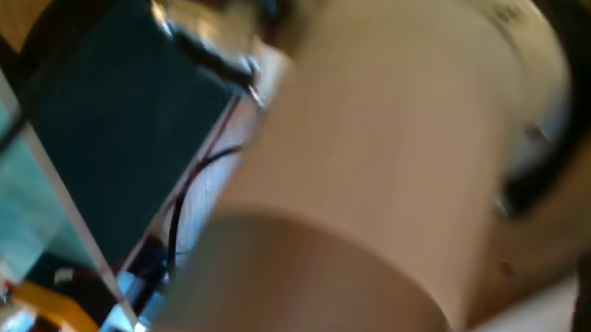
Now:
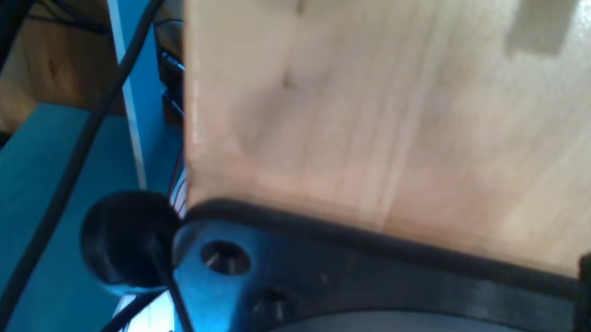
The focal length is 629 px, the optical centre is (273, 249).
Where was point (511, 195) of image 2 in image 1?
out of view
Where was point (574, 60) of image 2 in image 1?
out of view
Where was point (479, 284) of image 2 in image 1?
out of view
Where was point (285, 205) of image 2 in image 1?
out of view
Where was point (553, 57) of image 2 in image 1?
out of view
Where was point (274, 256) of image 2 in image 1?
out of view
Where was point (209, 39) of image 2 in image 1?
out of view
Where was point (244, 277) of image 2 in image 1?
out of view
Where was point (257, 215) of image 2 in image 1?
out of view
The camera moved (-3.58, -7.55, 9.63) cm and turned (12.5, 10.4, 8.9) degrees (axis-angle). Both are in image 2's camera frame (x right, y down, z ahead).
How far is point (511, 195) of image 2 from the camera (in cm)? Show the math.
In image 1: out of view, so can't triangulate
Estimated depth ≈ 11.6 cm
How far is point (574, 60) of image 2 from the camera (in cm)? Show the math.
In image 1: out of view, so can't triangulate
Estimated depth ≈ 9.6 cm
